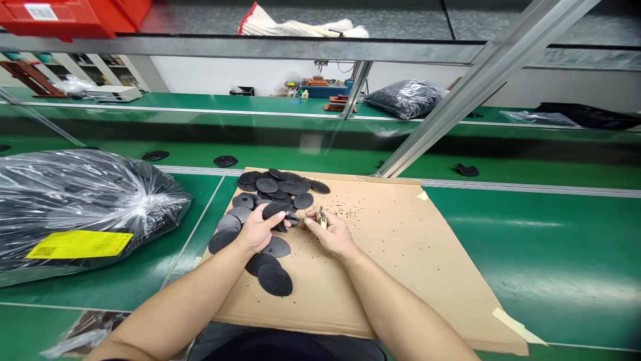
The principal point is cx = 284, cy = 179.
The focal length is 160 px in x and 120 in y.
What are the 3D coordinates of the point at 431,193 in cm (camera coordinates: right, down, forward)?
(43.1, 5.3, 46.2)

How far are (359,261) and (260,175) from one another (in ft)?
1.183

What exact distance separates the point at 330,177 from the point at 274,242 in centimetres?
30.2

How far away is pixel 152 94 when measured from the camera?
7.003ft

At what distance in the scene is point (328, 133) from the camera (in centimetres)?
150.8

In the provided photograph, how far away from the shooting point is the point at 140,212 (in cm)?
29.4

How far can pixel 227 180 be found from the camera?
501 mm

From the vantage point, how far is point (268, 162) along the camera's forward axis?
3.561ft

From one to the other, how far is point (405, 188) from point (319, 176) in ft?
0.863

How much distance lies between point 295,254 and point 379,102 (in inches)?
47.92

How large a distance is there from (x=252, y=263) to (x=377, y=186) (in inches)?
17.13

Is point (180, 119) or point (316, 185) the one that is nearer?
point (316, 185)

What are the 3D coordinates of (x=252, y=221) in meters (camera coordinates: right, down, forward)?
(-0.061, 0.105, 0.297)

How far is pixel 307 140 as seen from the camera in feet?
5.111

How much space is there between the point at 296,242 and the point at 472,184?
50.4 cm

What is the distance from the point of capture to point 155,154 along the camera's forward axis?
588mm

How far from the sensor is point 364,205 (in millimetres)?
435

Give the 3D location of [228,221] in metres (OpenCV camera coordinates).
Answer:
(-0.131, 0.131, 0.369)

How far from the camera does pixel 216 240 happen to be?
340 millimetres
